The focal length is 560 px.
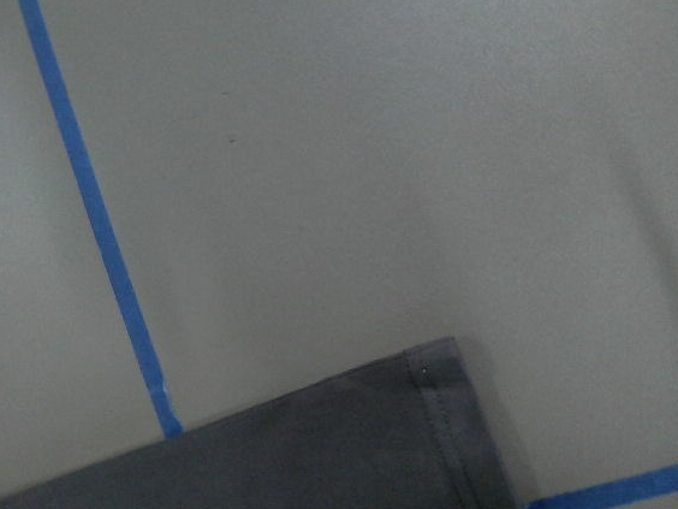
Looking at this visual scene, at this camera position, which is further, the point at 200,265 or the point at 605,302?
the point at 200,265

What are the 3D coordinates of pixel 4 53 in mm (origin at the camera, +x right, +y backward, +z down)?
(-166, -270, -100)

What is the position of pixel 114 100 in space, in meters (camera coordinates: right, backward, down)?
(-0.106, -0.258, -0.072)

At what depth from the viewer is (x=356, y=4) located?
0.23 m

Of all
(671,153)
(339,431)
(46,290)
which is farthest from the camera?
(46,290)

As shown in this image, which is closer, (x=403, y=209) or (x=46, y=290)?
(x=403, y=209)

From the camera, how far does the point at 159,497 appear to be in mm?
257

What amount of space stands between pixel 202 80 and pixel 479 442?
0.20 metres

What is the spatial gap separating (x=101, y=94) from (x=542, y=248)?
210 millimetres

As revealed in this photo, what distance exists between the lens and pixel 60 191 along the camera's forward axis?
0.870ft

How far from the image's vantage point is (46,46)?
0.27m

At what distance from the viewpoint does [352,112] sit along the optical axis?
0.23 m

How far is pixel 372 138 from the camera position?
23.4 cm

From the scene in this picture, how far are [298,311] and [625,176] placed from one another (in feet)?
0.46

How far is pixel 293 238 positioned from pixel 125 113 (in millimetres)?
101

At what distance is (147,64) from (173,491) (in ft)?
0.65

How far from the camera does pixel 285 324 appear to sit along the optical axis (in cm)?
24.3

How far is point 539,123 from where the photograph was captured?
0.724ft

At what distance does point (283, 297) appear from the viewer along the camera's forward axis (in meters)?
0.24

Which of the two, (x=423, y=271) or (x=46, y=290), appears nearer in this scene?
(x=423, y=271)

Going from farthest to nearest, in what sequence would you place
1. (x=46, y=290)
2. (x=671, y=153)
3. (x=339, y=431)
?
(x=46, y=290)
(x=339, y=431)
(x=671, y=153)

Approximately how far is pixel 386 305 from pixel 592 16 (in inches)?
5.48

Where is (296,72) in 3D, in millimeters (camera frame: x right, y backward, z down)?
(-19, -240, -79)
